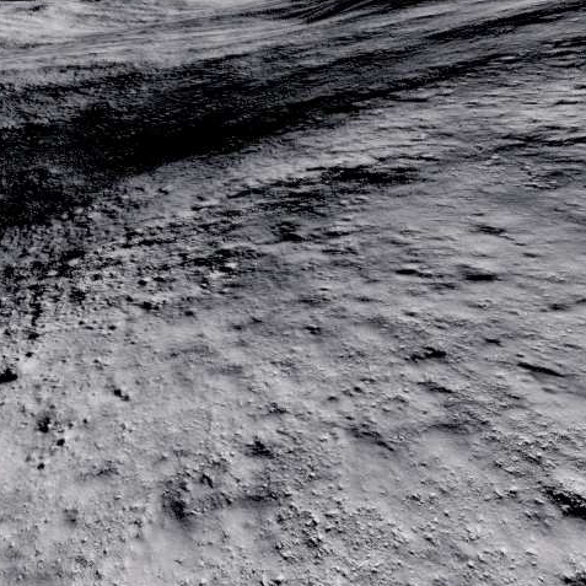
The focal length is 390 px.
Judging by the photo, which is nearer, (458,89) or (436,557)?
(436,557)

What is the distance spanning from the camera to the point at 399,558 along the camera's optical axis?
6.23 metres

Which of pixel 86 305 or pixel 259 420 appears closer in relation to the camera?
pixel 259 420

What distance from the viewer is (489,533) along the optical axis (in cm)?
619

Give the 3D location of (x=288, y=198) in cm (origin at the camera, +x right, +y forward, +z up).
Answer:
(-26, 2268, 551)

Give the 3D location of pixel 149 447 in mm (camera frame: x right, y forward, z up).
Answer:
(-3464, 9678, -3732)

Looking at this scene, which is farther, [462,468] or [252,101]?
[252,101]

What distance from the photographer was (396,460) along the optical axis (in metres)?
7.65

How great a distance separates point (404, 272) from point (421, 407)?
18.8 ft

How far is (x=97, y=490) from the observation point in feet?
29.5

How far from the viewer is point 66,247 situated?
2915 cm

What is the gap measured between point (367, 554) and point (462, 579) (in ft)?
4.62

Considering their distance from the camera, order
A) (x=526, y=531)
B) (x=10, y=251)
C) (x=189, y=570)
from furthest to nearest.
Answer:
(x=10, y=251) > (x=189, y=570) > (x=526, y=531)

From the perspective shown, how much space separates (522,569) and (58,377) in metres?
14.0

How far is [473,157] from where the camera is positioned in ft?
64.0

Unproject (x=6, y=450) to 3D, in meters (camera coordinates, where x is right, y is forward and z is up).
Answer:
(-7.88, 11.12, -4.32)

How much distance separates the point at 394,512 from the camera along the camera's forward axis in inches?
269

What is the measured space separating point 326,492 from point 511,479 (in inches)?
129

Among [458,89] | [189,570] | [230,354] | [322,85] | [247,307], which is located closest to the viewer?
[189,570]

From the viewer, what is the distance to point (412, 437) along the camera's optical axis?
26.1ft

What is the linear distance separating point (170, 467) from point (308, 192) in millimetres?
16992

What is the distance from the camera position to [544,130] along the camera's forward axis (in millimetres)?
19838

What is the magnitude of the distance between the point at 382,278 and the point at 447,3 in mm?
78911
